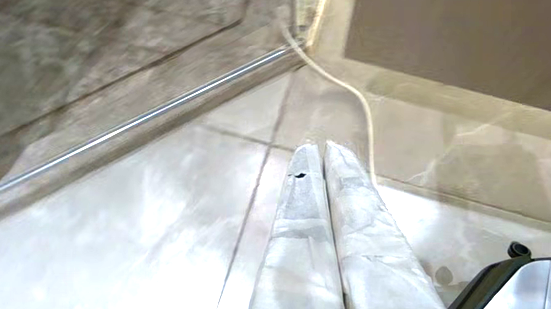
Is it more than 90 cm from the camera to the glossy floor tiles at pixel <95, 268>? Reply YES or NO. NO
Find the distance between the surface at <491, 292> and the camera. 36.1 cm
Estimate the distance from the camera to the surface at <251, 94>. 68.3 cm
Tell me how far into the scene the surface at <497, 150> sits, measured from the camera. 64.6 cm
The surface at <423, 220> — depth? 61.5 cm
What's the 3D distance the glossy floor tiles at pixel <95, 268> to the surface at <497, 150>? 67.0 cm
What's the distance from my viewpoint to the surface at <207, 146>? 65.7 cm
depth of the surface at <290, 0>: 67.9 cm
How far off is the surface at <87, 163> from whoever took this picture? 63.5 cm
